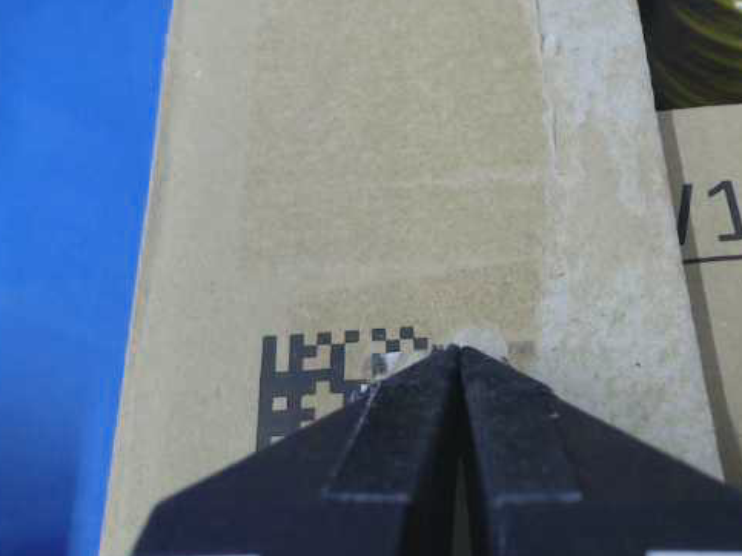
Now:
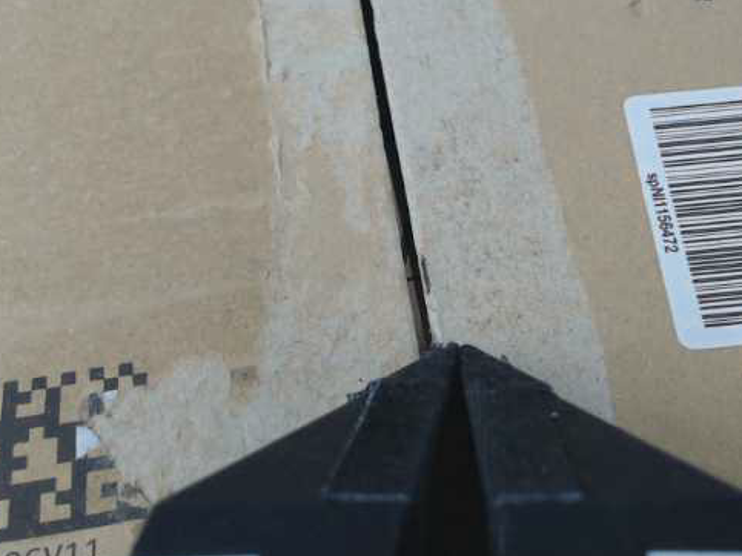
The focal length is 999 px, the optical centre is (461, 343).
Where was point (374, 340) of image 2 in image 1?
[651, 325]
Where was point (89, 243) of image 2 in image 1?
[368, 204]
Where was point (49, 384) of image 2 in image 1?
[334, 341]
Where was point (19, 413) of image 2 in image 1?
[305, 366]
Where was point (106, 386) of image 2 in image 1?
[388, 347]
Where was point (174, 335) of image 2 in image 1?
[453, 303]
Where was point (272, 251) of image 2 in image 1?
[548, 227]
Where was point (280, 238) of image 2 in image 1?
[555, 215]
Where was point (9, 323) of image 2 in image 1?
[294, 277]
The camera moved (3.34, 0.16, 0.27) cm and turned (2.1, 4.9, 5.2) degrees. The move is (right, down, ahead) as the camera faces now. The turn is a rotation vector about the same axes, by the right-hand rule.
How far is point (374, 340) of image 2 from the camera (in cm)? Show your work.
Match in image 1: (651, 325)
Lens distortion: small
With the camera's turn undone = (651, 325) rotated by (-2.1, -4.9, -5.2) degrees = (563, 349)
Disparity in x = 563 − 374 = 189 px
Pixels from centre = 563 − 461 = 102 px
Depth = (focal length × move right − pixels from centre × move ahead) ÷ disparity = (999 × 3.34 − 102 × 0.27) ÷ 189 = (3336.66 − 27.54) ÷ 189 = 3309.12 ÷ 189 = 17.5 cm
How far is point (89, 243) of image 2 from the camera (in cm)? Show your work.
Match in image 1: (368, 204)
Lens distortion: small
With the camera's turn undone = (368, 204) rotated by (-2.1, -4.9, -5.2) degrees = (271, 253)
Disparity in x = 271 − 89 = 182 px
Pixels from centre = 271 − 461 = -190 px
Depth = (focal length × move right − pixels from centre × move ahead) ÷ disparity = (999 × 3.34 − (-190) × 0.27) ÷ 182 = (3336.66 − (-51.3)) ÷ 182 = 3387.96 ÷ 182 = 18.6 cm
